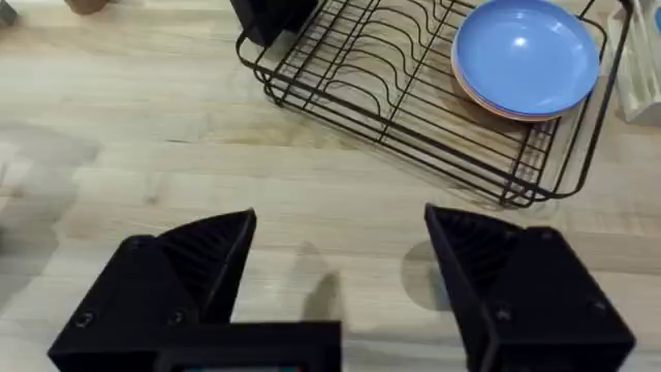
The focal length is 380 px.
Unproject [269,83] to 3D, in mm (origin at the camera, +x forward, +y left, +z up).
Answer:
(513, 90, 132)

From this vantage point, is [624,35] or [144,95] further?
[144,95]

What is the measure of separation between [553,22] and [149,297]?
0.569 metres

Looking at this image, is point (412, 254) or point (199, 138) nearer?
point (412, 254)

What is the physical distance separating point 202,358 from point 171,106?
1.556 feet

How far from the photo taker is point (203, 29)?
1.868ft

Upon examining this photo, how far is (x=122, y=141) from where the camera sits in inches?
19.65

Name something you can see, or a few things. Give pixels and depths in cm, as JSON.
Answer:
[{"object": "pale blue plate", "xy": [528, 54], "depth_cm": 49.9}, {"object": "rack", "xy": [413, 93], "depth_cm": 51.7}]

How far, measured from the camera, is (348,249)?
1.444 feet

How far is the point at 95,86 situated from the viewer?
1.750 feet

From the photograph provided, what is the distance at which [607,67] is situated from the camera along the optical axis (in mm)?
526

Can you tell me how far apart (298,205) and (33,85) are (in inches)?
16.69

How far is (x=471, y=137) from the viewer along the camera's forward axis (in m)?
0.491

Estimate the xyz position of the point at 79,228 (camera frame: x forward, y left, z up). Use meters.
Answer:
(0.454, 0.308, -0.058)

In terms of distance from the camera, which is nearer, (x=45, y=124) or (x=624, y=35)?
(x=624, y=35)

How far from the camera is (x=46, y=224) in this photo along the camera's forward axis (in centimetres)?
45.7

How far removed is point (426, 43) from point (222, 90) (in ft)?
0.979

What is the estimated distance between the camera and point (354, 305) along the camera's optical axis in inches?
16.40
